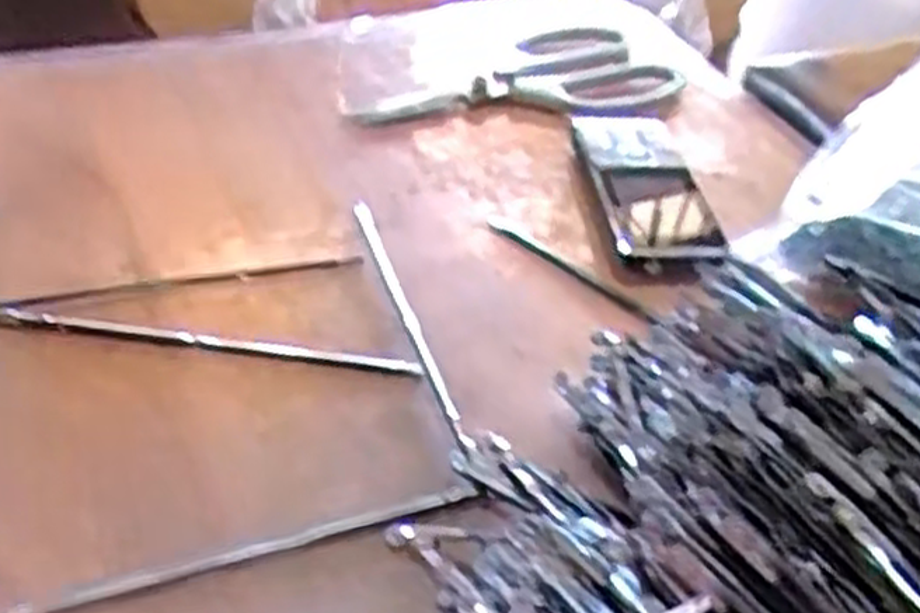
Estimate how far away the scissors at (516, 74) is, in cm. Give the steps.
Edge pixels: (344, 103), (680, 91)
Physical span across the line of sight ≈ 18.9 cm
Span in pixels = √((680 - 344)² + (103 - 91)²) = 336 px
Focal length ≈ 1040 px
Depth = focal length · physical span / span in pixels = 1040 · 18.9 / 336 = 58.5 cm
